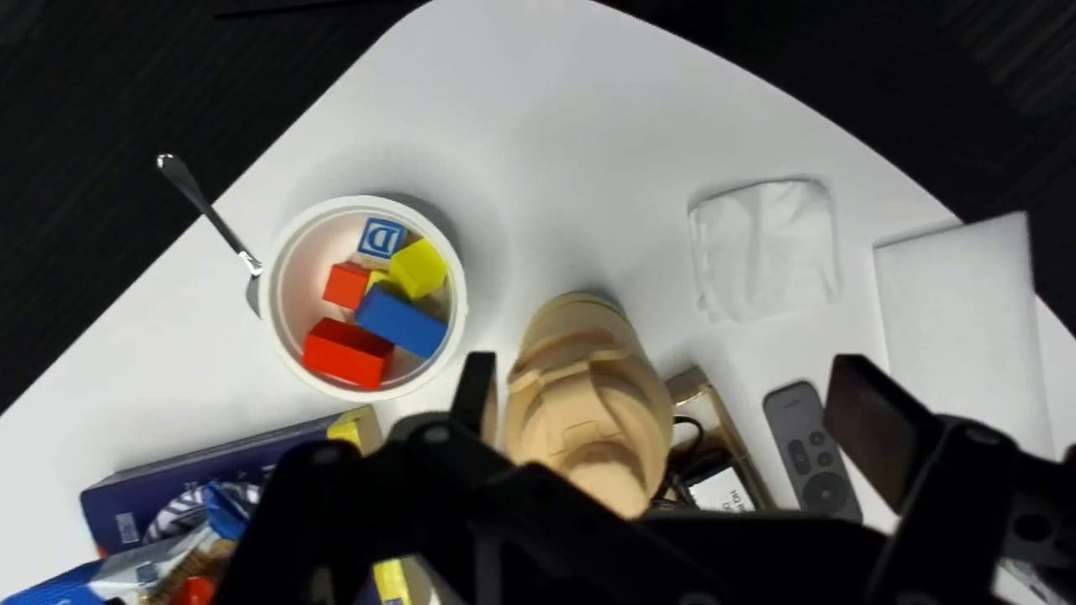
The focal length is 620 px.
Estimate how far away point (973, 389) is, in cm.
51.1
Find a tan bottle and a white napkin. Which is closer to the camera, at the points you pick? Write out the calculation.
Tan bottle: at (588, 414), depth ≈ 27.5 cm
White napkin: at (763, 244), depth ≈ 50.2 cm
Compare the depths: 27.5 < 50.2
Closer to the camera: tan bottle
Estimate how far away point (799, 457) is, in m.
0.530
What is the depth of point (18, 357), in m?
1.317
